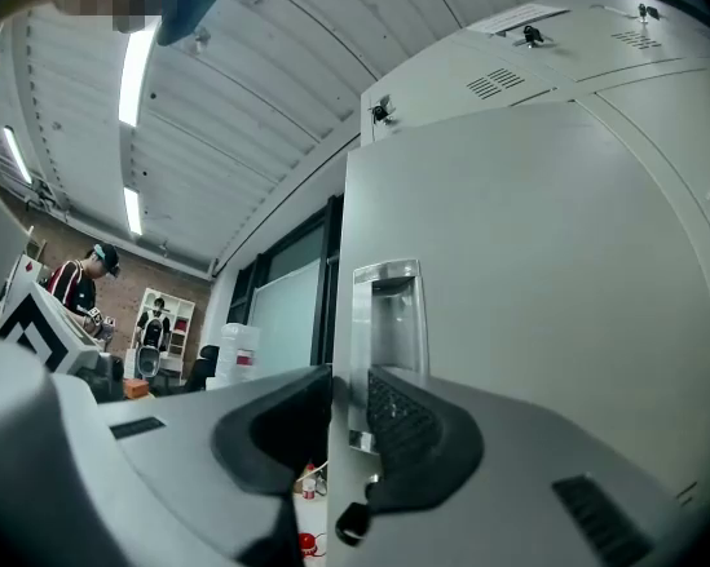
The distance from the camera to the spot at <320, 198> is one hundred eighty-two centimetres.
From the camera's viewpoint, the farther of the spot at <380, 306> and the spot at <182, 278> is the spot at <182, 278>.
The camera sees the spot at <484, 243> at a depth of ten centimetres.
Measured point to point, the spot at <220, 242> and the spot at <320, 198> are two hundred forty-four centimetres apart.
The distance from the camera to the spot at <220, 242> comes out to three hundred six centimetres.
